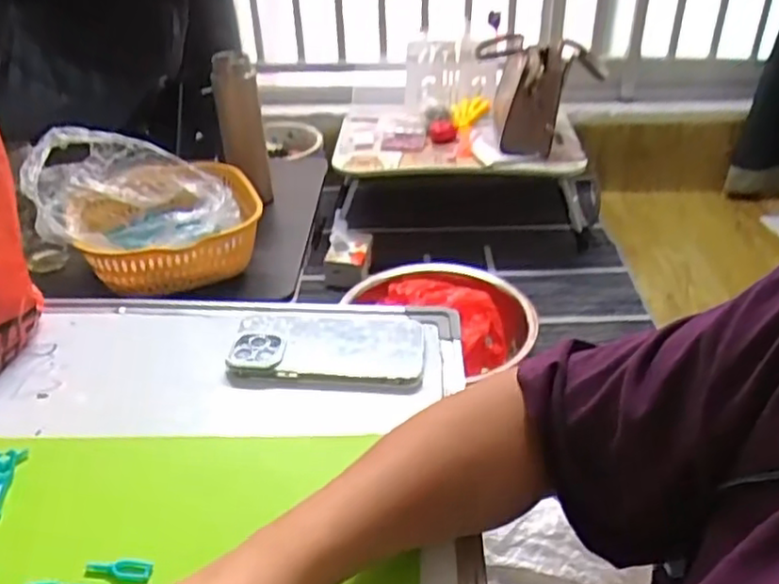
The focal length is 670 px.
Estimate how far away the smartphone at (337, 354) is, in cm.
58.6
